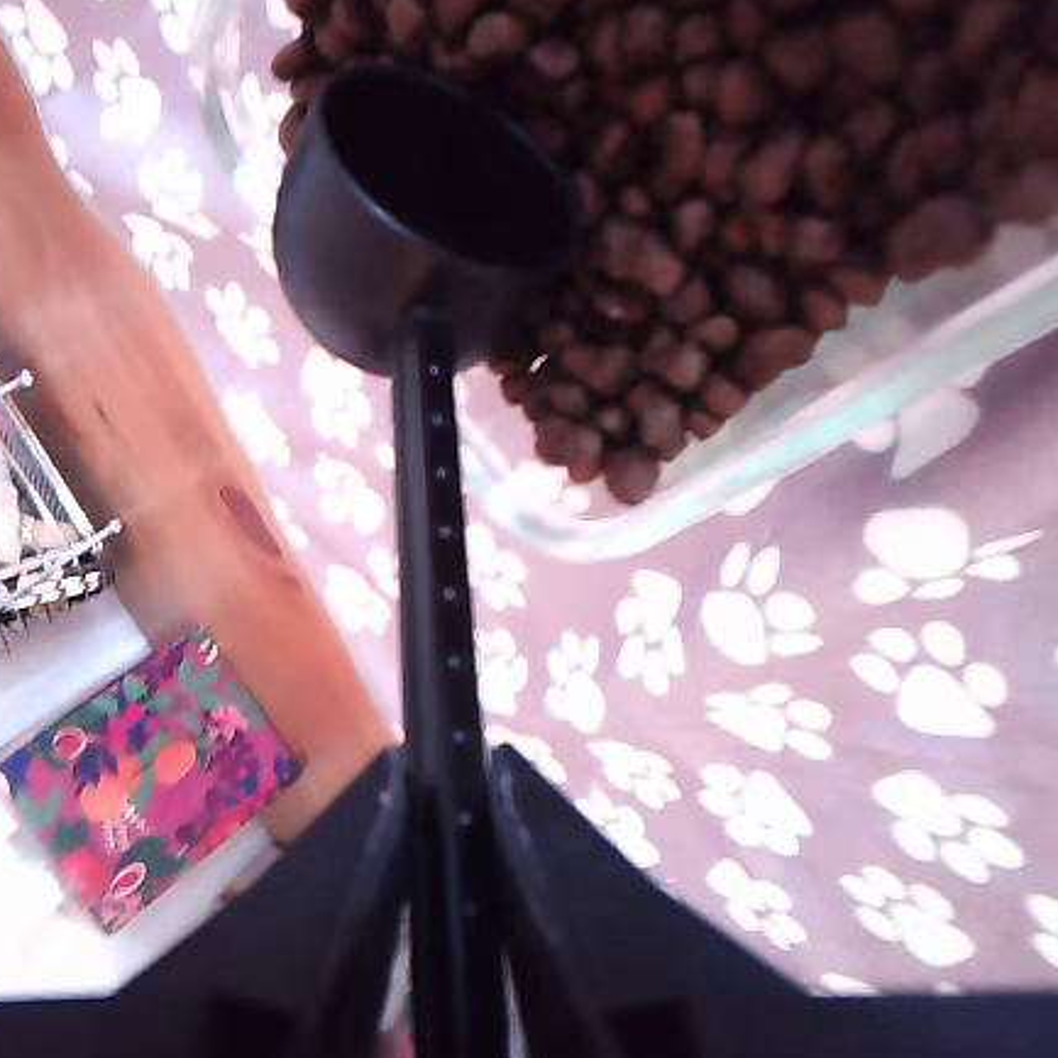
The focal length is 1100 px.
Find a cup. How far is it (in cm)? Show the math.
Pixel: (419, 196)
Edge pixels: (308, 330), (500, 115)
Apparent span = sqrt((500 - 308)**2 + (330 - 115)**2) = 288 px
True span ~ 4.5 cm
Distance = focal length * true span / apparent span = 1100 * 4.5 / 288 = 17.2 cm
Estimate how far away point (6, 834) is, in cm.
56.4
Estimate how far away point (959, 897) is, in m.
0.270
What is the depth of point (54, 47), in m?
0.350
